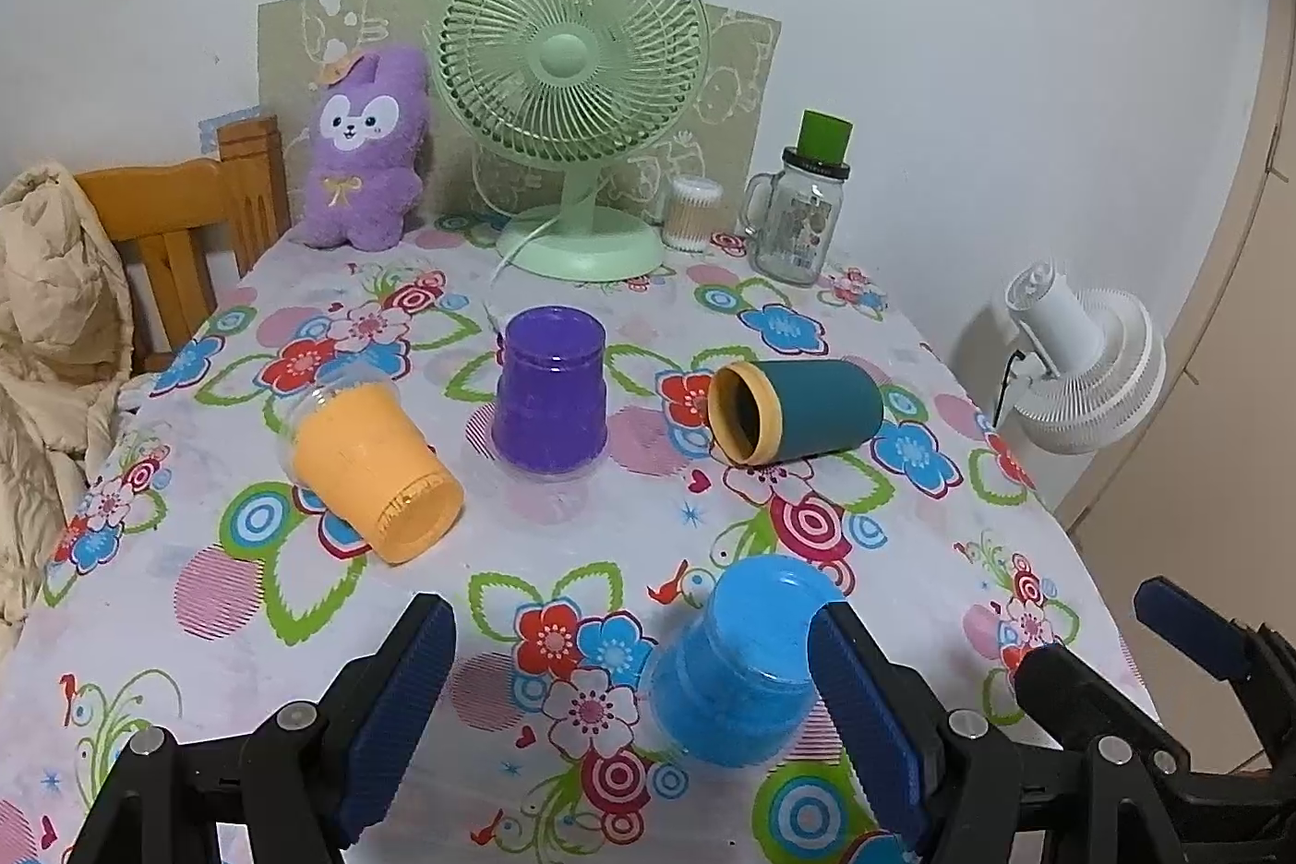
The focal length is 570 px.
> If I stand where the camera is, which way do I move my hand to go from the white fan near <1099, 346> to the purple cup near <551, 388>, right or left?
Left
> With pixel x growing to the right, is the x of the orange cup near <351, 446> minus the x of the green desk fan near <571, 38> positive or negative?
Negative
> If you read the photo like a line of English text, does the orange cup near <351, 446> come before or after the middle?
Before
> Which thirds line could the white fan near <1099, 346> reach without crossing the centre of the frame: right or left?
Right
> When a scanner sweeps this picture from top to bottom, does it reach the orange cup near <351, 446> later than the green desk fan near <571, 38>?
Yes
